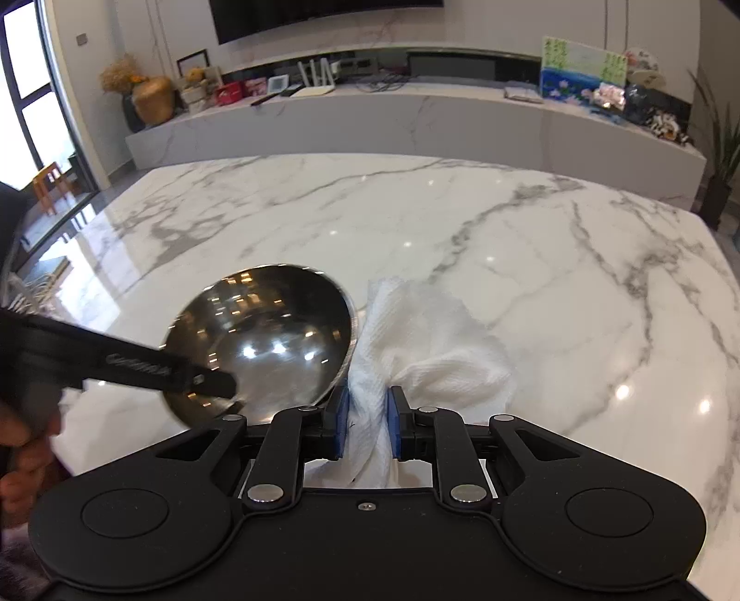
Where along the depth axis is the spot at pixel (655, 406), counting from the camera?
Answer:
Around 19.1 cm.
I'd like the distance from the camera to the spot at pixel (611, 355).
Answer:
Looks like 22.9 cm.
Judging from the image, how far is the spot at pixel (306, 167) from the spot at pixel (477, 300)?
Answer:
About 36.8 cm.
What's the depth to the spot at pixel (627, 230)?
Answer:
Approximately 33.4 cm.
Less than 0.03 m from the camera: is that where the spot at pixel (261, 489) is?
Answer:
no
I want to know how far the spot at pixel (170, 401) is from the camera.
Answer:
The spot at pixel (170, 401) sits about 16.8 cm away.
